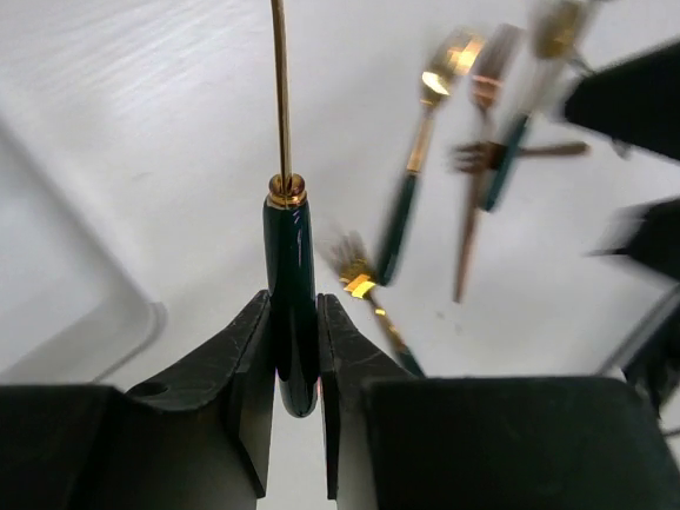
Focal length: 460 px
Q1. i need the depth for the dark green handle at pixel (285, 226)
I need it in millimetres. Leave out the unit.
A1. 99

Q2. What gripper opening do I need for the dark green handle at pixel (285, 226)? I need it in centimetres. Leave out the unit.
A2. 1.1

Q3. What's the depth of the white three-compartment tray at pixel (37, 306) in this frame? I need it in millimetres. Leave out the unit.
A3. 242

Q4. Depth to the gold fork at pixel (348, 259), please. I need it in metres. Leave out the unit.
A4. 0.328

